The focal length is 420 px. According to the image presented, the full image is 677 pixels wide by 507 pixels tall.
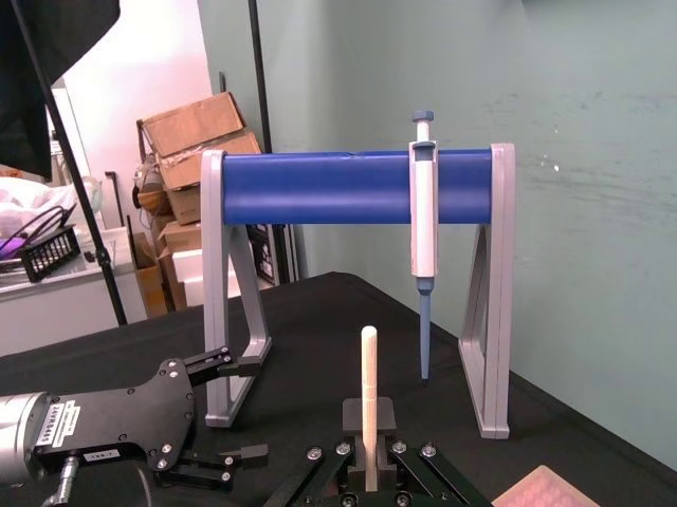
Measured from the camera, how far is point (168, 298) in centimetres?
205.2

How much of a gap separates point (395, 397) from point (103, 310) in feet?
3.066

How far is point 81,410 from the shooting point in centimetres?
28.8

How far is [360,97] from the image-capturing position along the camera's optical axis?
1.128 metres

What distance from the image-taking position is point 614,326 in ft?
2.165

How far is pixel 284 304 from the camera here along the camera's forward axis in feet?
2.286

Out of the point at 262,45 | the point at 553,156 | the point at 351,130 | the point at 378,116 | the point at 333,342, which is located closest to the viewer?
the point at 333,342

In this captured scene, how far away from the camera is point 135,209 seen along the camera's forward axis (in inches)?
95.17

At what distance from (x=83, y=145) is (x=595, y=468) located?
2.582 m

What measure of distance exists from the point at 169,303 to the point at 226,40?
4.311 feet

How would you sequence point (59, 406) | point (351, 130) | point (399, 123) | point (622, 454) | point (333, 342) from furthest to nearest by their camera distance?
point (351, 130) > point (399, 123) > point (333, 342) > point (622, 454) > point (59, 406)

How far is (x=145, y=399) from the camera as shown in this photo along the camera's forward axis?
0.985ft

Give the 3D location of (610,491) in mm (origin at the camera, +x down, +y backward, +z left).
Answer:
(196, -349, -227)

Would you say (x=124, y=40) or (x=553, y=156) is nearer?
(x=553, y=156)

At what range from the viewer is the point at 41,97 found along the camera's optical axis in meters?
0.946

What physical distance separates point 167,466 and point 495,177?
1.129 feet

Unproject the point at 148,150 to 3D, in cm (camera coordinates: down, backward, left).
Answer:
(-58.0, -218.4, 102.3)

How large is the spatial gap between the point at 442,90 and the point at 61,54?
853 mm

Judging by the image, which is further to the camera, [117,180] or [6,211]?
[117,180]

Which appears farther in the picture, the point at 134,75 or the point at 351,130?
the point at 134,75

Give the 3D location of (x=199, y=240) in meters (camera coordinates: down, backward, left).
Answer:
(-0.079, -1.659, 0.571)

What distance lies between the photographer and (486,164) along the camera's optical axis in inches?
14.97

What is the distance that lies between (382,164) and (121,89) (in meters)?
2.363
